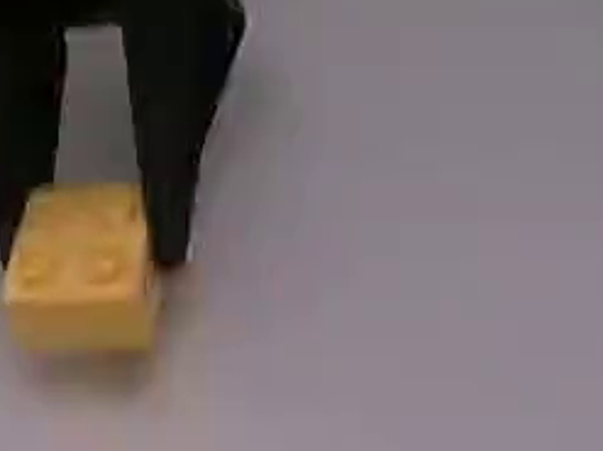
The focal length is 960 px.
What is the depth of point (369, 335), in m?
0.257
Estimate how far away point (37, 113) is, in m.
0.252
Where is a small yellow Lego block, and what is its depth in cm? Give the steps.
Pixel: (84, 293)
Edge pixels: (80, 188), (80, 349)
Span in pixels = 349 - 188 = 161 px
Real span ≈ 3.9 cm
Distance = focal length · real span / span in pixels = 960 · 3.9 / 161 = 23.3 cm
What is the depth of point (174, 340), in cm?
25.5
